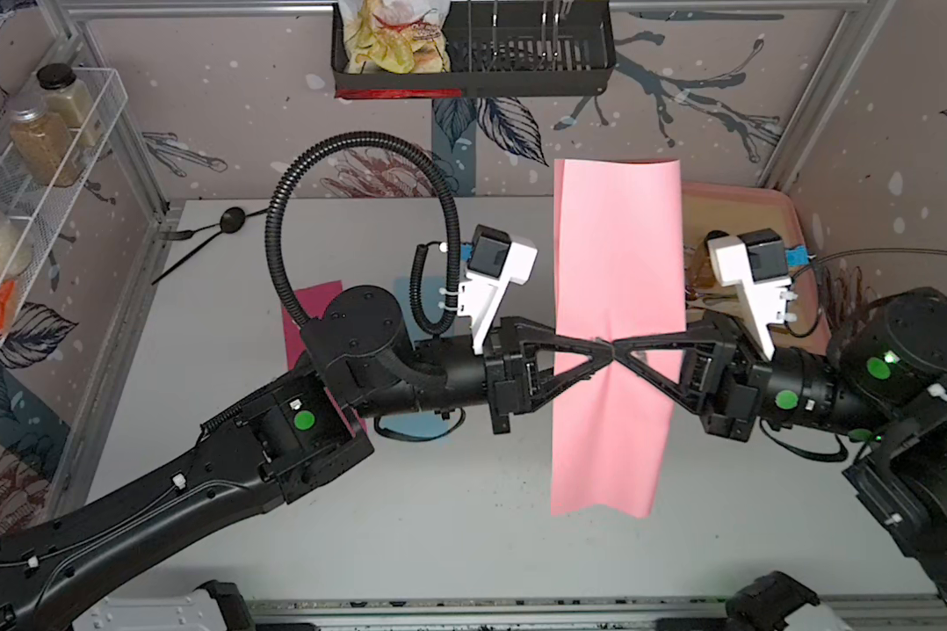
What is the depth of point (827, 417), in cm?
46.8
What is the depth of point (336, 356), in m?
0.428
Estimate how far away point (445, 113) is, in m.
1.161
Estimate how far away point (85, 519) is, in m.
0.426
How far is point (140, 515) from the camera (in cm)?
42.7
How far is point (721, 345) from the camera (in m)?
0.475
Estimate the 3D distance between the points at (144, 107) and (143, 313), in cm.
35.9
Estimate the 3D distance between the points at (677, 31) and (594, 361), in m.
0.748
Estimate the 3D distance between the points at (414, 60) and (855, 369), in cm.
64.8
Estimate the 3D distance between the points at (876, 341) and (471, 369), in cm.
27.2
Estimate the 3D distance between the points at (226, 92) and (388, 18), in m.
0.382
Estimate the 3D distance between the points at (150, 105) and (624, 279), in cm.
93.7
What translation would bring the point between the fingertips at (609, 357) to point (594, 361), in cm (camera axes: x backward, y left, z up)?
0.1, 1.2, -0.3
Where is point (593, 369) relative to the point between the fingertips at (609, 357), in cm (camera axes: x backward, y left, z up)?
-0.2, 1.2, -1.0
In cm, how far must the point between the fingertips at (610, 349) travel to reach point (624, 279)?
6.4
